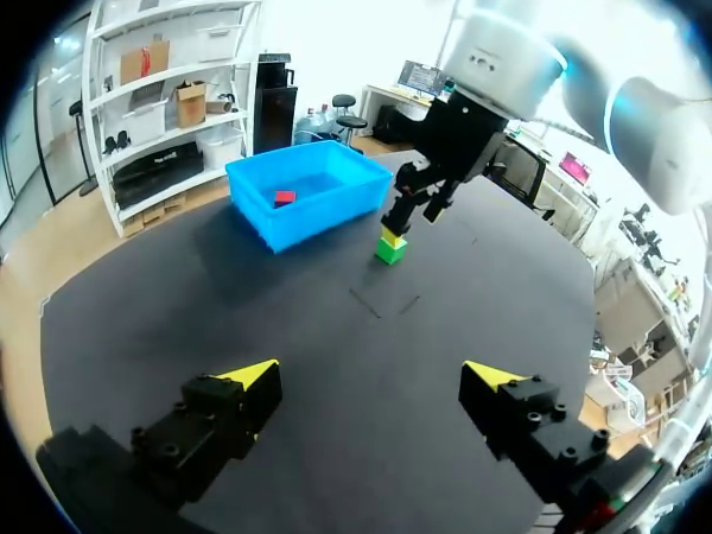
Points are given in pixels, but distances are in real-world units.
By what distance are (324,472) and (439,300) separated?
0.820 ft

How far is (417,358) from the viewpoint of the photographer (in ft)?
0.839

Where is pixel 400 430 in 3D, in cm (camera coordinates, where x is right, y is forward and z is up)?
(4.0, 19.9, -15.5)

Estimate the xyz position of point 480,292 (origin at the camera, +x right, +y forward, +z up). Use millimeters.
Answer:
(187, 344, -38)

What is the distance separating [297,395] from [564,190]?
9.798ft

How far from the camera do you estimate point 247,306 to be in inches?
10.36

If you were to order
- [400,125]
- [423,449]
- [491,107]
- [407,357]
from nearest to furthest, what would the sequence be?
[491,107]
[423,449]
[400,125]
[407,357]

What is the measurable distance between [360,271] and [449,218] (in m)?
0.249

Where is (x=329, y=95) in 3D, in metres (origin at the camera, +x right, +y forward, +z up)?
(-0.287, 2.047, 1.700)

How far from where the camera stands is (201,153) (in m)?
1.409

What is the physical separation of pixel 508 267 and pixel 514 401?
41.9 centimetres

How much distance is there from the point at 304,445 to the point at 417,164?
0.927 ft

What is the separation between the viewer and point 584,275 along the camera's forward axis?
46.7 cm

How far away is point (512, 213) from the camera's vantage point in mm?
581

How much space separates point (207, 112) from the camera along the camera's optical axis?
1.245 meters

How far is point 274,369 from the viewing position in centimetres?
10.6

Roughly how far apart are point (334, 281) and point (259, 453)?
21.6 cm

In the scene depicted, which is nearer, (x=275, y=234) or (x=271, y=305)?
(x=271, y=305)

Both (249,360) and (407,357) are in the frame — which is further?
(407,357)

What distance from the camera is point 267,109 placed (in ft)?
5.059

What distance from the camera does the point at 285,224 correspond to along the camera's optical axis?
0.301 metres

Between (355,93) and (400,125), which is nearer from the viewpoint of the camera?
(400,125)

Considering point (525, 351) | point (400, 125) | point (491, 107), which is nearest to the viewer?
point (491, 107)
